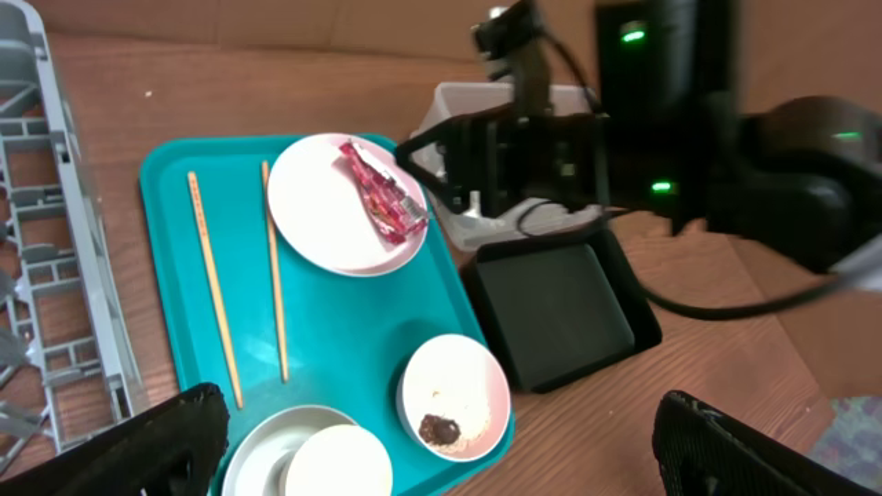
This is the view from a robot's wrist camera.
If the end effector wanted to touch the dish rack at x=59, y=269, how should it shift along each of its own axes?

left 313 millimeters / down 102 millimeters / forward 247 millimeters

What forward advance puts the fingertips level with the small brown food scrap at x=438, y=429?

roughly 248 millimeters

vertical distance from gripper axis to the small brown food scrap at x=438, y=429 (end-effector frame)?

down 282 millimeters

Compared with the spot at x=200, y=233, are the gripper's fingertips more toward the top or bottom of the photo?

bottom

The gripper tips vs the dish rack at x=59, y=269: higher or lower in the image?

lower

